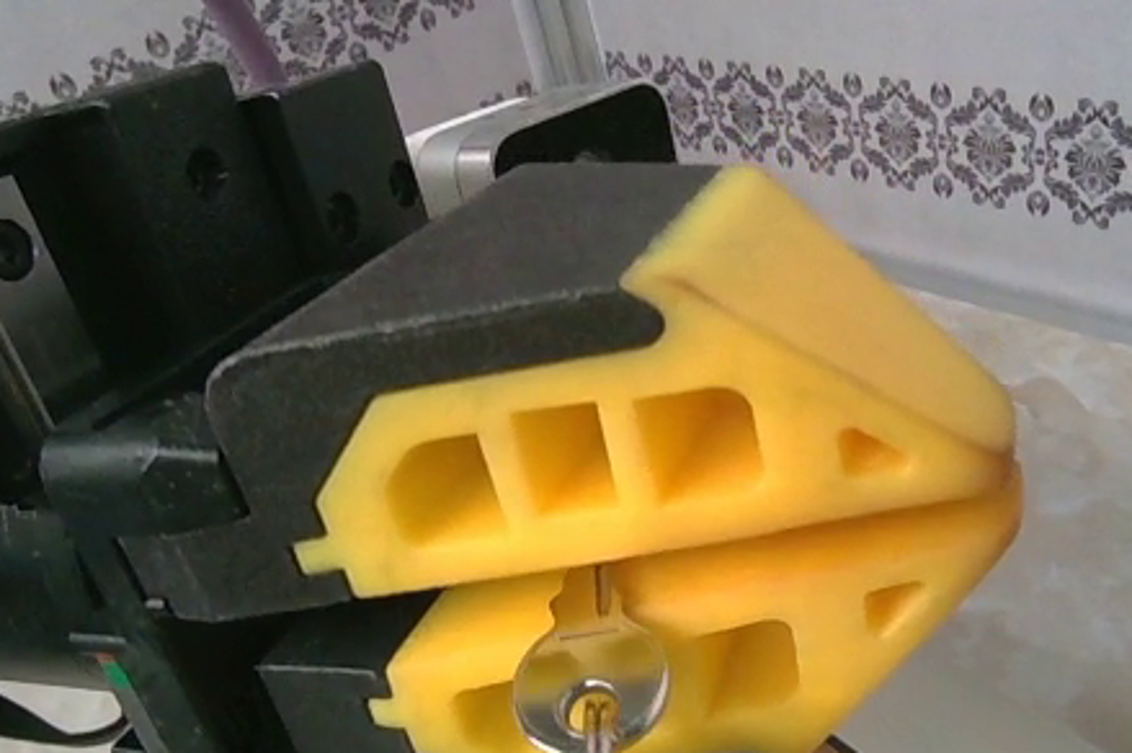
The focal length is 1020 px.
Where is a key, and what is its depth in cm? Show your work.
Position in the image: (594, 682)
Opposite edges: (514, 698), (636, 742)
Span in the image = √((636 - 514)² + (742 - 698)²) = 130 px
True span ≈ 1.2 cm
Distance = focal length × true span / span in the image = 1020 × 1.2 / 130 = 9.4 cm
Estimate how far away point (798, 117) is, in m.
0.658
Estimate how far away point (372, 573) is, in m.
0.093
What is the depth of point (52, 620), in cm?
11.5
